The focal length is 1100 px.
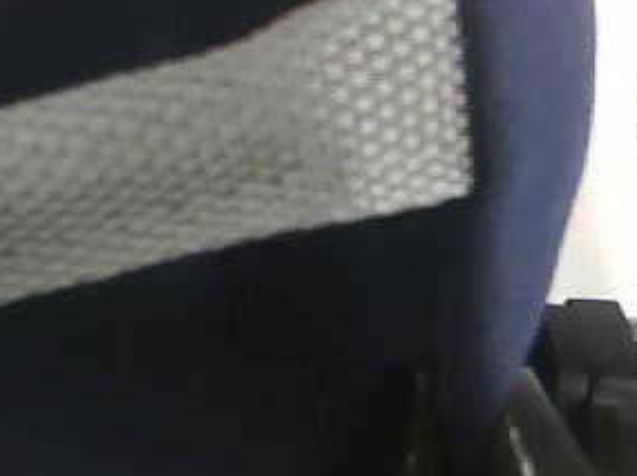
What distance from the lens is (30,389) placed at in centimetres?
12.7

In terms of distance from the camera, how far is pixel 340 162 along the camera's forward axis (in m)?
0.100

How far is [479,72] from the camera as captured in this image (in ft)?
0.313

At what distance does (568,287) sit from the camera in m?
0.526

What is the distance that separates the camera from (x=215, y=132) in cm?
10.1

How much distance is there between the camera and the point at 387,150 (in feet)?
0.325

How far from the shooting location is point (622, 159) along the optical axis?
0.562 meters

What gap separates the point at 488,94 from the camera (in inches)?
3.77

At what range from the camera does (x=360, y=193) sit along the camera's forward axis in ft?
0.333

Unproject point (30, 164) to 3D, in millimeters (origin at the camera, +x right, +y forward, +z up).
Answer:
(-26, 104, 7)

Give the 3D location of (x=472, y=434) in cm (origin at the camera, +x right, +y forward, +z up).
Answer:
(1.4, 10.0, -1.8)

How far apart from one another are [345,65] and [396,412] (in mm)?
34

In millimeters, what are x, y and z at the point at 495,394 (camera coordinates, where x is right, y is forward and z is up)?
(17, 107, -15)
